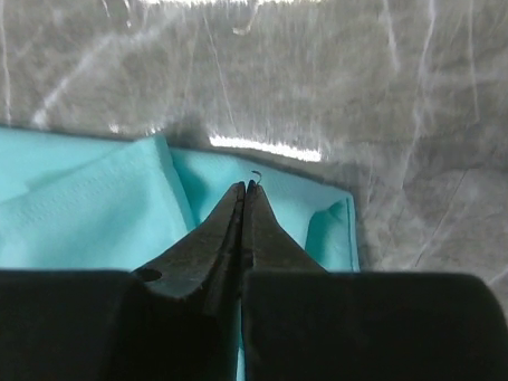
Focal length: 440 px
remaining end effector advance to the teal cloth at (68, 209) ... 3.3 centimetres
TCP lateral offset to the teal cloth ... left 9.4 centimetres
